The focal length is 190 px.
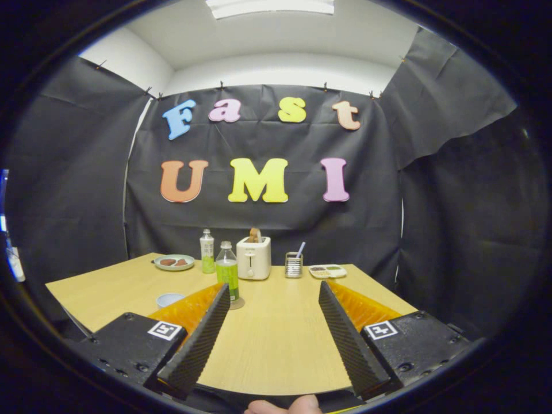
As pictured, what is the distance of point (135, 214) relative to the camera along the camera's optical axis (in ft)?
3.126

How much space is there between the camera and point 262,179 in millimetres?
1012

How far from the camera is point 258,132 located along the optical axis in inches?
41.06

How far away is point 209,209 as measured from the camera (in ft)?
3.215

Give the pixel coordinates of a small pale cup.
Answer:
[169, 299]

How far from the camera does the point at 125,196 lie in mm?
952

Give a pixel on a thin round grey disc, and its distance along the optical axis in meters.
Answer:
(237, 303), 0.443 meters

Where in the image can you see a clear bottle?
(227, 269)

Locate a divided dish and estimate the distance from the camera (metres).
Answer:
(327, 270), 0.721 metres

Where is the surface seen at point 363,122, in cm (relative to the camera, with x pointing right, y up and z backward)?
(58.4, 65.5, -101.2)

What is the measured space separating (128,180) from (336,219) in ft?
4.533

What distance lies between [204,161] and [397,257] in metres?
1.331

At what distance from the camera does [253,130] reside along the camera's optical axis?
1.045m

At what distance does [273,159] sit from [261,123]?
0.296 meters

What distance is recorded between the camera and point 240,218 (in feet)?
3.206

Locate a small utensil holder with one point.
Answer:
[294, 264]

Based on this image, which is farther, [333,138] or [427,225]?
[333,138]

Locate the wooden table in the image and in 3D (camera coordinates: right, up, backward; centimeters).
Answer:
[277,339], at (0.3, -30.7, -28.0)

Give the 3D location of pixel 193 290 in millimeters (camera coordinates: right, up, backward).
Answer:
(-271, -310, -504)

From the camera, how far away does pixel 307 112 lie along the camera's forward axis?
105.2 cm

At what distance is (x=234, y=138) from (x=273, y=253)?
0.802m

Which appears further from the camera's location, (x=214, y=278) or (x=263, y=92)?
(x=263, y=92)

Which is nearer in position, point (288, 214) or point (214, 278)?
point (214, 278)
